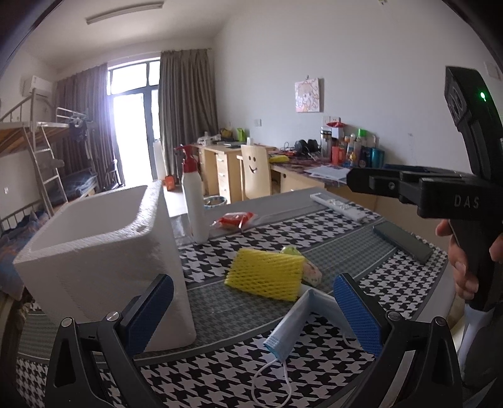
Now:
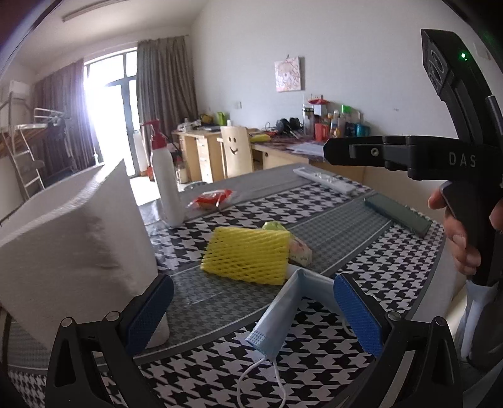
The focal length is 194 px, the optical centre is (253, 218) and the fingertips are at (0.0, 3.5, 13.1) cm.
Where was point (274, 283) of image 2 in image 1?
[288, 299]
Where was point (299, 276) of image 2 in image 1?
[309, 295]
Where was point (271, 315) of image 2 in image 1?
[285, 324]
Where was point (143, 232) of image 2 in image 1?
[175, 248]
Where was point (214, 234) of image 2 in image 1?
[238, 254]
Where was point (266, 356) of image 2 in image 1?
[278, 358]
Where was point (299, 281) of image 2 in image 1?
[309, 299]
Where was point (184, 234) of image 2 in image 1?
[209, 251]
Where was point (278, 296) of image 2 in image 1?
[291, 309]
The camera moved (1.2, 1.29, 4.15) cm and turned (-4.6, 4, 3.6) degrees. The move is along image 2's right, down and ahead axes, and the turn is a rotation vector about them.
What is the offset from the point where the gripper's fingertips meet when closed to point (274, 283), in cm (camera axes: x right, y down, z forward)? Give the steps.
In image 1: (288, 299)
Lens distortion: small
With the camera's turn undone = (288, 299) rotated by (4.6, -4, -3.6) degrees = (278, 279)
Disparity in x = 278 − 274 = 4 px, too small to triangulate
Depth ≈ 21.5 cm
Right of the camera ≈ 2.5 cm
Down from the camera ≈ 7.5 cm
Offset = (right, down, depth) − fingertips = (2.5, 7.5, 21.5) − (0.0, 3.5, 13.1) = (2.5, 4.0, 8.4) cm
Between the fingers? no
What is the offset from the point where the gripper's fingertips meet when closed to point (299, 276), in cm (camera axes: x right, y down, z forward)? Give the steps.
In image 1: (309, 295)
Lens distortion: small
With the camera's turn undone = (309, 295) rotated by (4.6, -4, -3.6) degrees = (297, 273)
Disparity in y = 273 − 276 = -3 px, too small to triangulate
Depth ≈ 18.1 cm
Right of the camera ≈ 4.5 cm
Down from the camera ≈ 5.7 cm
Offset = (right, down, depth) − fingertips = (4.5, 5.7, 18.1) − (0.0, 3.5, 13.1) = (4.5, 2.2, 5.0) cm
Between the fingers? no
